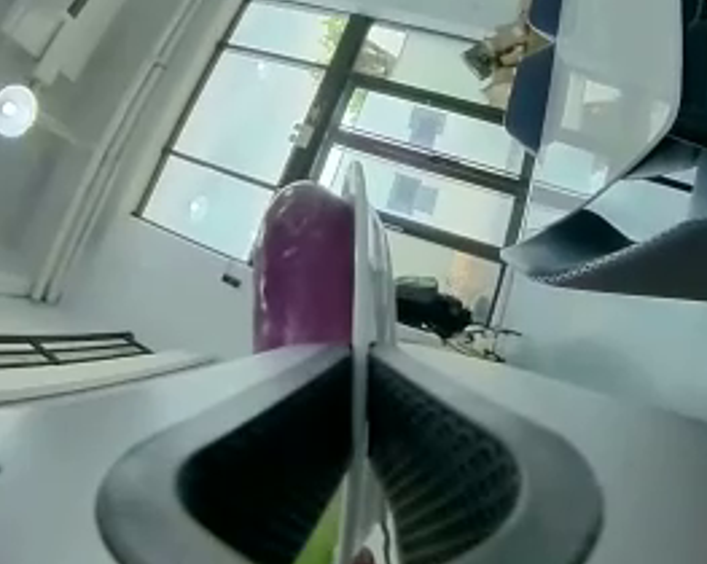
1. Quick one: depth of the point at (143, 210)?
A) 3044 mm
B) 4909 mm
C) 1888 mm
B)
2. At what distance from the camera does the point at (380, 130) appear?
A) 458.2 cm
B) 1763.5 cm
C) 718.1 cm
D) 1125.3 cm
A)
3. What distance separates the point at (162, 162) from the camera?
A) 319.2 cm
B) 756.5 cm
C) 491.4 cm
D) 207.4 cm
C)
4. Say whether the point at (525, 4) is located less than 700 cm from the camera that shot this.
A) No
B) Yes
B)
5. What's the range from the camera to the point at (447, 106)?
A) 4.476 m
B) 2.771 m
A)
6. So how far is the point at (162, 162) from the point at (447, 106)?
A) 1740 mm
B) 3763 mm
B)
